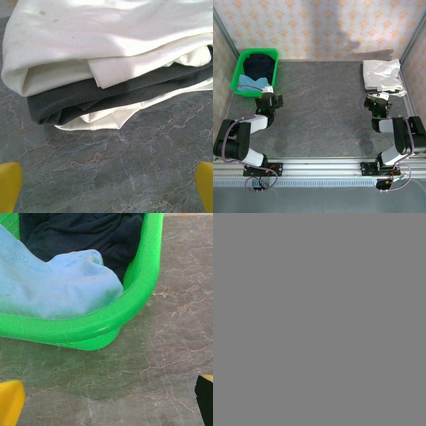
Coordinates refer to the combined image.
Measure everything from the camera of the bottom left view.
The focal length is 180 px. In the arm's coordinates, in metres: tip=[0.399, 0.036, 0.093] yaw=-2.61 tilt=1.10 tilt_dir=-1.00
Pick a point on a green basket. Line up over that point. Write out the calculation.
Green basket: pixel (100, 328)
Spot straight below the gripper: (117, 411)
Offset right in the picture ≈ -0.004 m
Offset up in the picture ≈ 0.029 m
Picture right, in the arm's axes = (cos(yaw), sin(yaw)) = (cos(-2.61), sin(-2.61)) = (-0.862, -0.507)
Picture up, in the arm's axes = (-sin(yaw), cos(yaw)) = (0.507, -0.862)
Move = offset right · picture right + offset up · picture up = -0.004 · (-0.862, -0.507) + 0.029 · (0.507, -0.862) = (0.018, -0.023) m
New position = tip + move = (0.399, 0.036) + (0.018, -0.023) = (0.417, 0.013) m
Distance to move = √(0.018² + (-0.023)²) = 0.029 m
Lined up before moving (within 0.02 m)? 0.029 ≥ 0.02, so no
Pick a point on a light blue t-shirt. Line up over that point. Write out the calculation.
Light blue t-shirt: pixel (34, 284)
Spot straight below the gripper: (117, 411)
Offset right in the picture ≈ -0.073 m
Offset up in the picture ≈ 0.100 m
Picture right, in the arm's axes = (cos(yaw), sin(yaw)) = (cos(-2.61), sin(-2.61)) = (-0.862, -0.507)
Picture up, in the arm's axes = (-sin(yaw), cos(yaw)) = (0.507, -0.862)
Move = offset right · picture right + offset up · picture up = -0.073 · (-0.862, -0.507) + 0.100 · (0.507, -0.862) = (0.114, -0.049) m
New position = tip + move = (0.399, 0.036) + (0.114, -0.049) = (0.513, -0.013) m
Distance to move = √(0.114² + (-0.049)²) = 0.124 m
Lined up before moving (within 0.02 m)? 0.124 ≥ 0.02, so no
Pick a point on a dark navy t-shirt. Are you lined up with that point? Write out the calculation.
Dark navy t-shirt: pixel (87, 235)
Spot straight below the gripper: (117, 411)
Offset right in the picture ≈ -0.038 m
Offset up in the picture ≈ 0.249 m
Picture right, in the arm's axes = (cos(yaw), sin(yaw)) = (cos(-2.61), sin(-2.61)) = (-0.862, -0.507)
Picture up, in the arm's axes = (-sin(yaw), cos(yaw)) = (0.507, -0.862)
Move = offset right · picture right + offset up · picture up = -0.038 · (-0.862, -0.507) + 0.249 · (0.507, -0.862) = (0.159, -0.195) m
New position = tip + move = (0.399, 0.036) + (0.159, -0.195) = (0.558, -0.159) m
Distance to move = √(0.159² + (-0.195)²) = 0.252 m
Lined up (within 0.02 m)? 0.252 ≥ 0.02, so no
